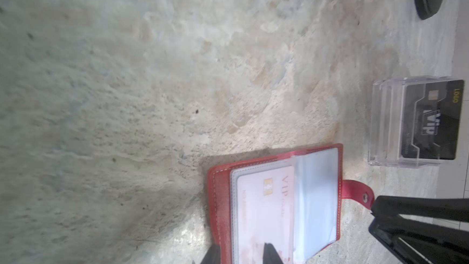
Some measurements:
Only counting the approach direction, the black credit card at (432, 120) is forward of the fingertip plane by 16 centimeters.
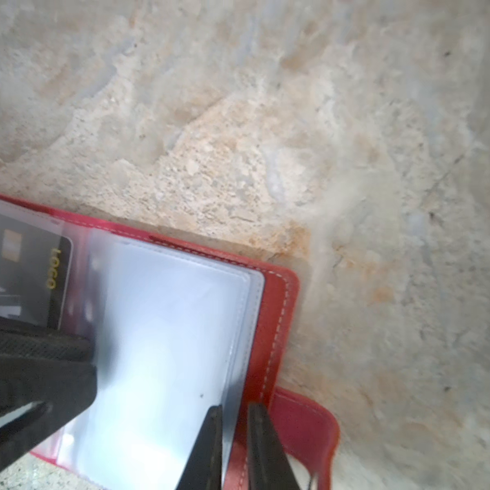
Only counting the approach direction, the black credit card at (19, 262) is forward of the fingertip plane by 5 centimeters.
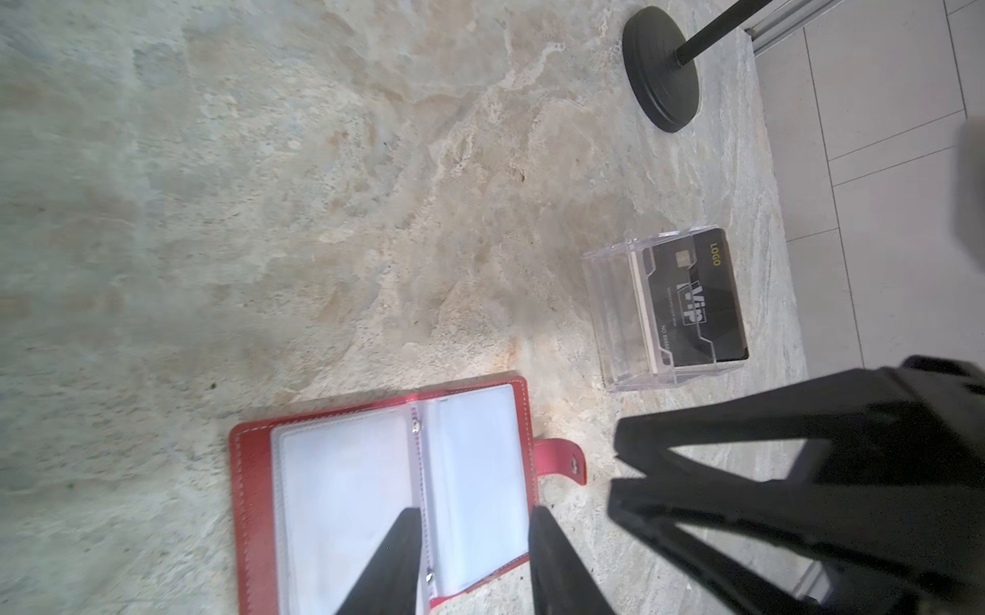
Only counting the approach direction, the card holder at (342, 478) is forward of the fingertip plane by 5 centimeters.
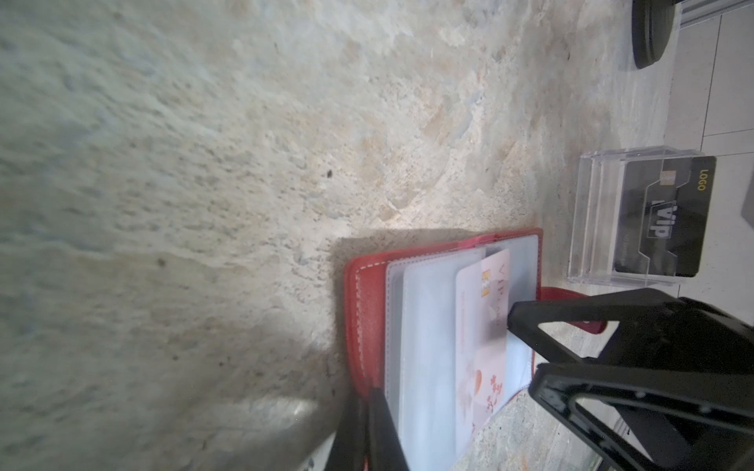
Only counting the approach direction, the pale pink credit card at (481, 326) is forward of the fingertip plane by 4 centimeters.
